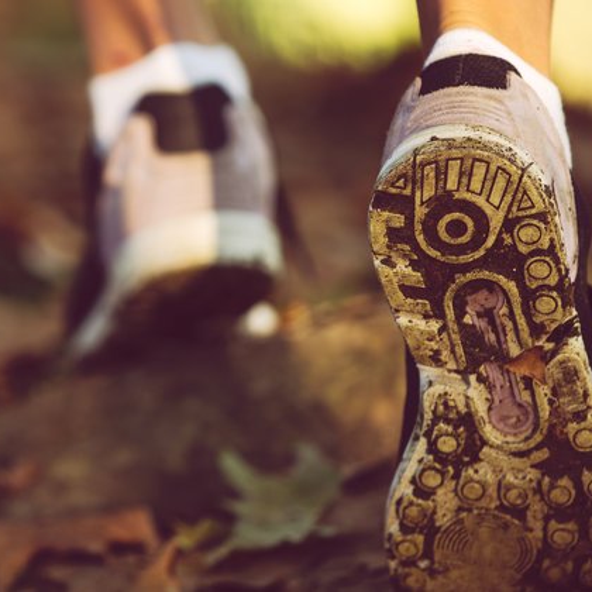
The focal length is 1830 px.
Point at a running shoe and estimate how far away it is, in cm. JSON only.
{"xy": [175, 224], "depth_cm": 82.5}
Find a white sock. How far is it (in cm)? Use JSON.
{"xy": [162, 81], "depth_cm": 84.6}
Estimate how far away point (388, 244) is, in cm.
64.4
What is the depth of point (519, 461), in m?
0.652
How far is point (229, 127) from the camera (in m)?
0.840
